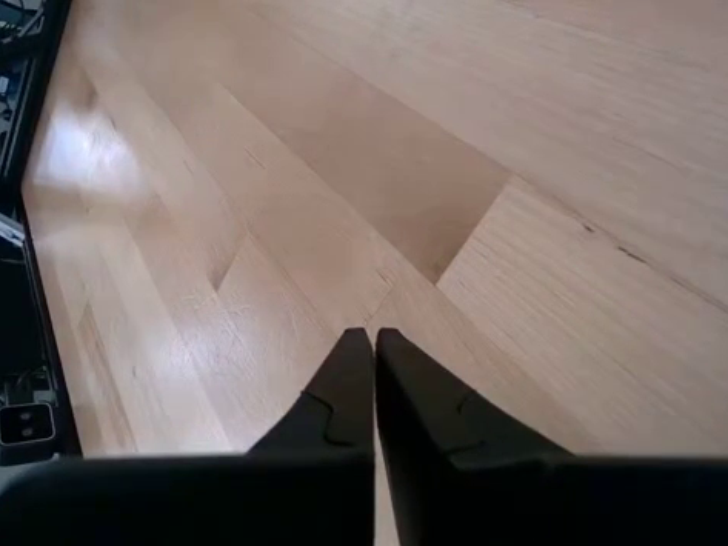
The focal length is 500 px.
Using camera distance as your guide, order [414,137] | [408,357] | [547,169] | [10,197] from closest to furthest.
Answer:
[408,357] < [547,169] < [414,137] < [10,197]

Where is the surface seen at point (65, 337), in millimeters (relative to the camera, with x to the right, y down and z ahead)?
(-281, 61, 445)

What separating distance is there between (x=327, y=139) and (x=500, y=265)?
0.11m

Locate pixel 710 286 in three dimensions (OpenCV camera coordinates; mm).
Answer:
(87, 3, 134)

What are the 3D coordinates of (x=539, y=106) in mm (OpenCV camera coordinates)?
(56, -54, 168)

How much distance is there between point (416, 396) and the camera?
2.94 inches

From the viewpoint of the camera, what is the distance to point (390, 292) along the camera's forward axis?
0.657ft

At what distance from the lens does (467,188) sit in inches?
7.17

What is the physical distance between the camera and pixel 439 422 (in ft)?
0.22

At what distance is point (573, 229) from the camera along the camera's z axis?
157 millimetres

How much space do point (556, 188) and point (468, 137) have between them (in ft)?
0.13

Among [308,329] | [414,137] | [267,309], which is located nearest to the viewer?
[414,137]

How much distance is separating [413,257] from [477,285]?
30mm

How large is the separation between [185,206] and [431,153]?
18.6cm

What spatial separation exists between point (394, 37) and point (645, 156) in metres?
0.11

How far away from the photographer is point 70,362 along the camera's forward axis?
1.419ft

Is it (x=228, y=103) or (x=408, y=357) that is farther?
(x=228, y=103)

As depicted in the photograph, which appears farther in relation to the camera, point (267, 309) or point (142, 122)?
point (142, 122)

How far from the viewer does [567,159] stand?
0.526 ft

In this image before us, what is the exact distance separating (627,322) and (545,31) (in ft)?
0.32

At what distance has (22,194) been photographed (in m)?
0.66

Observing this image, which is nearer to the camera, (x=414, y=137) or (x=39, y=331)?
(x=414, y=137)

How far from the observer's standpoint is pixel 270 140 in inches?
10.30
